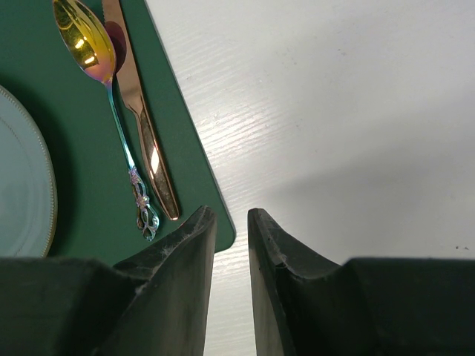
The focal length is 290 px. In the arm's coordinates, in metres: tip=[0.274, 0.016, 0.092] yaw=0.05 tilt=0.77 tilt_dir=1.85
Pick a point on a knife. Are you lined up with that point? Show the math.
Knife: at (128, 76)
Spot straight below the gripper: (255, 186)
Gap right in the picture ≈ -0.106 m
Gap up in the picture ≈ 0.088 m
Picture right, in the arm's axes = (cos(yaw), sin(yaw)) = (cos(0.05), sin(0.05)) = (0.999, 0.050)
Picture up, in the arm's axes = (-sin(yaw), cos(yaw)) = (-0.050, 0.999)
Move = gap right · picture right + gap up · picture up = -0.106 · (0.999, 0.050) + 0.088 · (-0.050, 0.999) = (-0.110, 0.083) m
Goal = tip + move = (0.274, 0.016) + (-0.110, 0.083) = (0.164, 0.099) m
Length of the move = √((-0.110)² + 0.083²) = 0.138 m
Lined up (within 0.02 m)? 0.138 ≥ 0.02, so no
